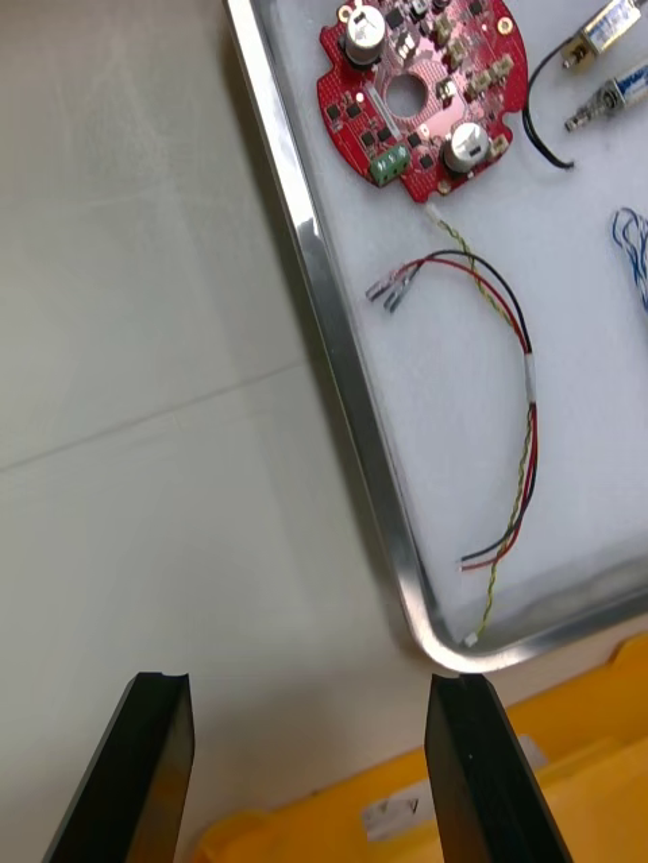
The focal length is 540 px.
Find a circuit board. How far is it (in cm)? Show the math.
Position in the image: (469, 68)
Endpoints: (319, 101), (524, 101)
Apparent size = 524 - 319 = 205 px
Real size ~ 9.2 cm
Distance = focal length * real size / apparent size = 540 * 9.2 / 205 = 24.2 cm
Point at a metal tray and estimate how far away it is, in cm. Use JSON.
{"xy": [250, 24], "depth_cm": 21.2}
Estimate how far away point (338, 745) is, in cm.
28.0
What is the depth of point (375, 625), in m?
0.27
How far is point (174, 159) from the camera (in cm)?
23.3
